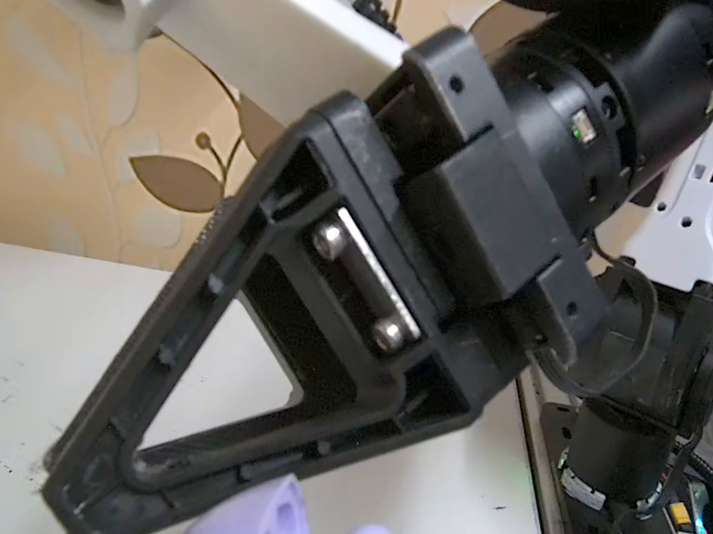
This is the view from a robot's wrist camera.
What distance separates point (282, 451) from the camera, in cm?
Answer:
12.4cm
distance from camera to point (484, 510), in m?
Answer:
0.405m
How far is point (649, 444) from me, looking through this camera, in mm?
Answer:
375mm
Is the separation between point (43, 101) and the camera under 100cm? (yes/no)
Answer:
yes
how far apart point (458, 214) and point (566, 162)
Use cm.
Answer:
5.2cm
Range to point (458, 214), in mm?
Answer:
117mm
